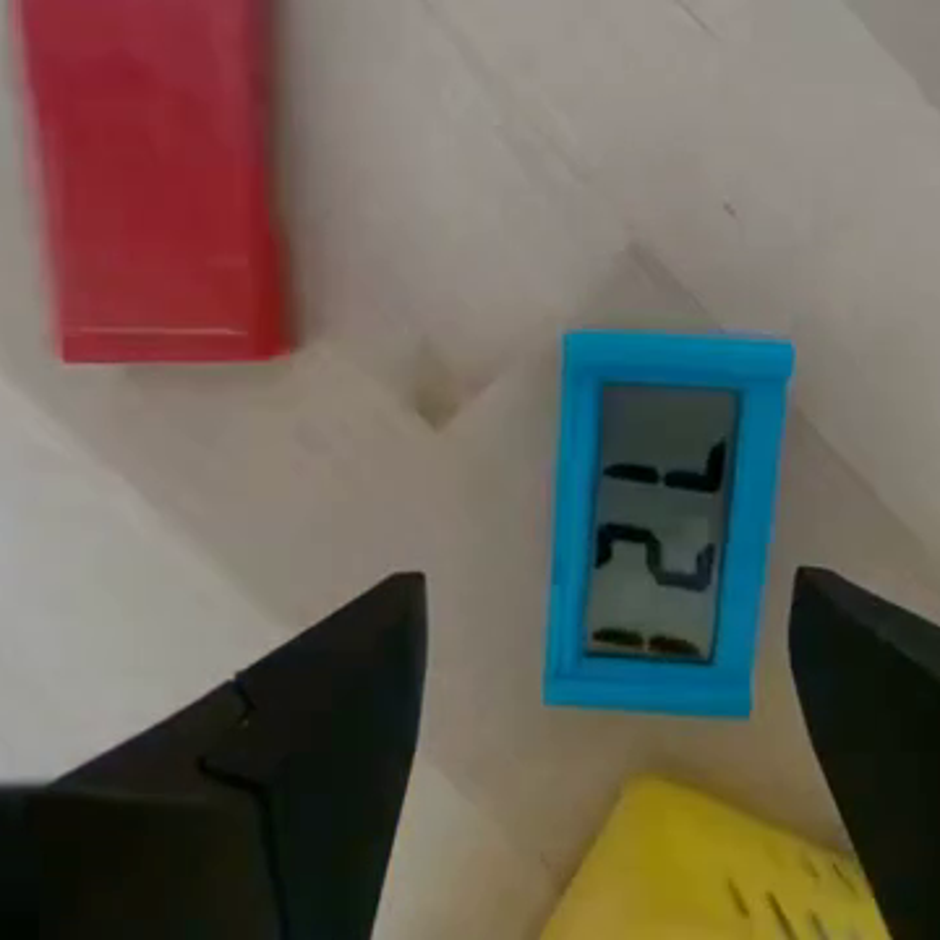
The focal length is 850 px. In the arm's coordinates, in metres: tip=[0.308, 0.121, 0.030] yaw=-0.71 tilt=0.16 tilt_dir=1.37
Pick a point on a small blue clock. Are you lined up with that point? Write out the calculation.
Small blue clock: at (664, 518)
Spot straight below the gripper: (616, 537)
Error right in the picture ~ 0.007 m
Error up in the picture ~ 0.004 m
Picture right, in the arm's axes = (cos(yaw), sin(yaw)) = (cos(-0.71), sin(-0.71)) = (0.758, -0.652)
Picture up, in the arm's axes = (-sin(yaw), cos(yaw)) = (0.652, 0.758)
Move = error right * picture right + error up * picture up = 0.007 * (0.758, -0.652) + 0.004 * (0.652, 0.758) = (0.008, -0.002) m
New position = tip + move = (0.308, 0.121) + (0.008, -0.002) = (0.316, 0.119) m
Length of the move = sqrt(0.008**2 + (-0.002)**2) = 0.008 m
Lined up (within 0.02 m)? 0.008 < 0.02, so yes
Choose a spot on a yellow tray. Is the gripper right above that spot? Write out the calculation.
Yellow tray: at (740, 876)
Spot straight below the gripper: (616, 537)
Error right in the picture ~ 0.020 m
Error up in the picture ~ -0.048 m
Picture right, in the arm's axes = (cos(yaw), sin(yaw)) = (cos(-0.71), sin(-0.71)) = (0.758, -0.652)
Picture up, in the arm's axes = (-sin(yaw), cos(yaw)) = (0.652, 0.758)
Move = error right * picture right + error up * picture up = 0.020 * (0.758, -0.652) + (-0.048) * (0.652, 0.758) = (-0.016, -0.049) m
New position = tip + move = (0.308, 0.121) + (-0.016, -0.049) = (0.292, 0.072) m
Length of the move = sqrt((-0.016)**2 + (-0.049)**2) = 0.052 m
Lined up (within 0.02 m)? 0.052 >= 0.02, so no
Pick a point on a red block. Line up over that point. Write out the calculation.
Red block: at (152, 178)
Spot straight below the gripper: (616, 537)
Error right in the picture ~ -0.070 m
Error up in the picture ~ 0.055 m
Picture right, in the arm's axes = (cos(yaw), sin(yaw)) = (cos(-0.71), sin(-0.71)) = (0.758, -0.652)
Picture up, in the arm's axes = (-sin(yaw), cos(yaw)) = (0.652, 0.758)
Move = error right * picture right + error up * picture up = -0.070 * (0.758, -0.652) + 0.055 * (0.652, 0.758) = (-0.017, 0.087) m
New position = tip + move = (0.308, 0.121) + (-0.017, 0.087) = (0.291, 0.208) m
Length of the move = sqrt((-0.017)**2 + 0.087**2) = 0.089 m
Lined up already (within 0.02 m)? 0.089 >= 0.02, so no
